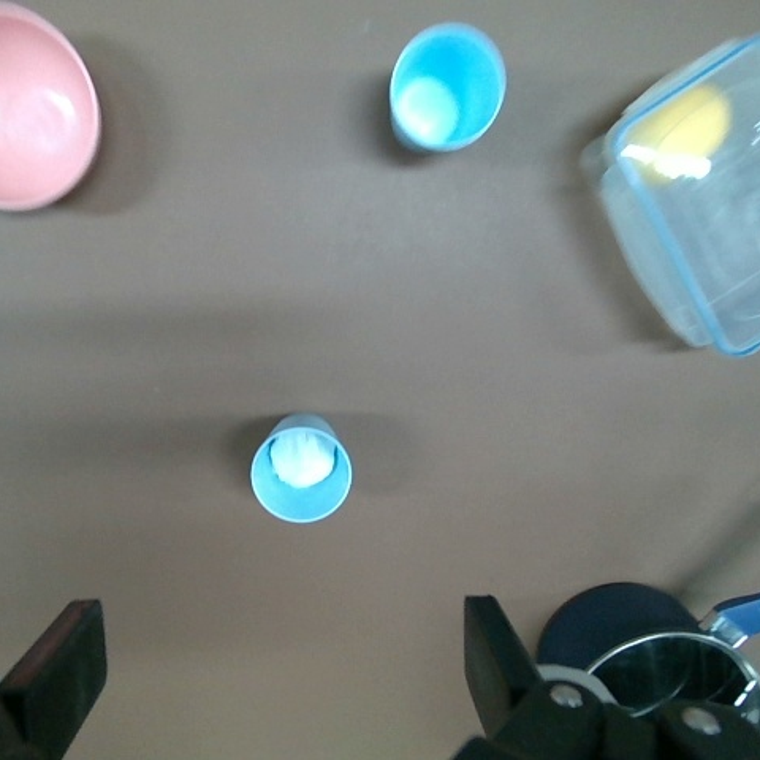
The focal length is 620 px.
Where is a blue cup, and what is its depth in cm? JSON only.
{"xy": [300, 475], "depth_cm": 52.6}
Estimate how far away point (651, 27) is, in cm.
47.6
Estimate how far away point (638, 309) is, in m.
0.524
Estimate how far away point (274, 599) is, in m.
0.581
